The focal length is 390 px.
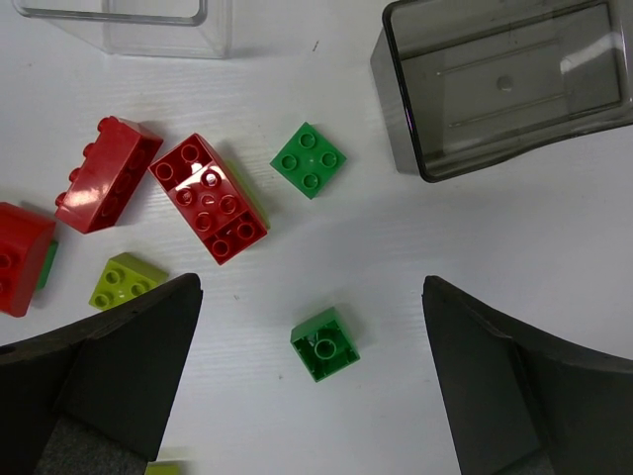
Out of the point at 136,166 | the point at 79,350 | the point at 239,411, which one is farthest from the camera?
the point at 239,411

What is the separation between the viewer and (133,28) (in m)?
0.175

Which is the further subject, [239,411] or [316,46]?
[239,411]

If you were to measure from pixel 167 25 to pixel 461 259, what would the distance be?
207 mm

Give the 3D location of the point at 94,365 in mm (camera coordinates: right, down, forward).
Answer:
(-50, 28, 84)

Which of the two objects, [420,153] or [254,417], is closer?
[420,153]

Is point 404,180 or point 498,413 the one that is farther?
point 404,180

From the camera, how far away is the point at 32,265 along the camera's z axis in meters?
0.220

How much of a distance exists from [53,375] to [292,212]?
0.178 meters

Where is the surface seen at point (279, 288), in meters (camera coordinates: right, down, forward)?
(-0.029, 0.035, 0.250)

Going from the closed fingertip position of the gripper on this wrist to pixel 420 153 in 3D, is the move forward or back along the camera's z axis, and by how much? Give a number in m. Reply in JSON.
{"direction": "forward", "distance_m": 0.028}

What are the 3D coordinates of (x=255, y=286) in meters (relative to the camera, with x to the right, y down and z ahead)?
(-0.045, 0.033, 0.249)

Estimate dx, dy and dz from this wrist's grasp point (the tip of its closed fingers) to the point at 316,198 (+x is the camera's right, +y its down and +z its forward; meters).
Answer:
(0.000, -0.042, 0.092)

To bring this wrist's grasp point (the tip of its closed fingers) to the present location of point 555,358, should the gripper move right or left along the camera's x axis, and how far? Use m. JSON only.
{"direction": "right", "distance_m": 0.048}

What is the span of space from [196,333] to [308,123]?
0.497ft

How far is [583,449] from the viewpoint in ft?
0.198

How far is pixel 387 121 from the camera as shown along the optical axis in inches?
9.03

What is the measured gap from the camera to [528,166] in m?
0.243

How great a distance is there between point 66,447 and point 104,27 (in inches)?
6.89

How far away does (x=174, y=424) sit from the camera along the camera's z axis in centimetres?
26.2

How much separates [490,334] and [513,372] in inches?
0.48

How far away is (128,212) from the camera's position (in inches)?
9.39

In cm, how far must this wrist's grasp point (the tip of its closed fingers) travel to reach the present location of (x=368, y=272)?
10.7

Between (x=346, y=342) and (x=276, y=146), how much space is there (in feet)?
0.420

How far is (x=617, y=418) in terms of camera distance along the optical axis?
5.2 cm

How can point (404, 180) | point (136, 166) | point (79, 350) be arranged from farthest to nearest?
point (404, 180), point (136, 166), point (79, 350)

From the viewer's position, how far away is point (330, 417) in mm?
266
